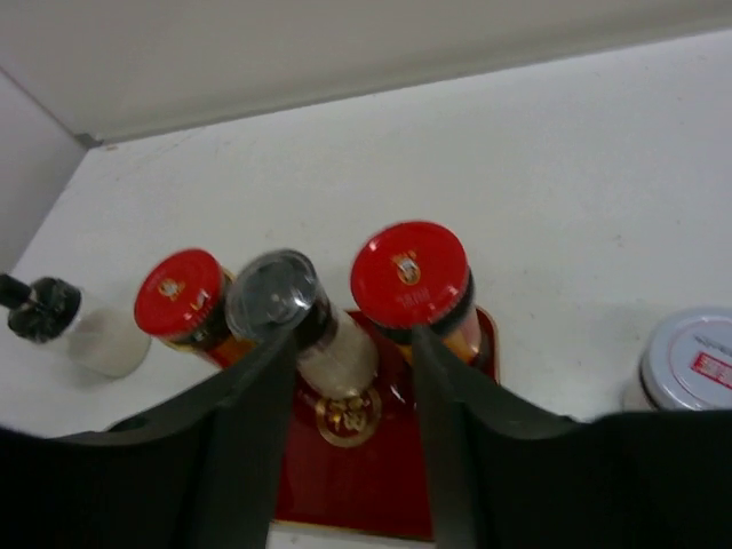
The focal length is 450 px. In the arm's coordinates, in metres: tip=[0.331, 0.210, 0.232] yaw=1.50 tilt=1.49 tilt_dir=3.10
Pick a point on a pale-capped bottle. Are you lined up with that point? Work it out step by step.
Pale-capped bottle: at (690, 360)
Spot straight below the gripper: (463, 469)
Error right in the picture ≈ 0.129 m
Error up in the picture ≈ 0.020 m
Picture right, in the arm's axes = (cos(yaw), sin(yaw)) = (cos(1.50), sin(1.50)) = (0.071, 0.997)
Picture up, in the arm's axes = (-sin(yaw), cos(yaw)) = (-0.997, 0.071)
Move = error right × picture right + error up × picture up = 0.129 × (0.071, 0.997) + 0.020 × (-0.997, 0.071) = (-0.011, 0.130) m
Target = tip + move = (0.331, 0.210) + (-0.011, 0.130) = (0.320, 0.340) m
Length of the move = √((-0.011)² + 0.130²) = 0.130 m
Lined up (within 0.02 m)? 0.130 ≥ 0.02, so no
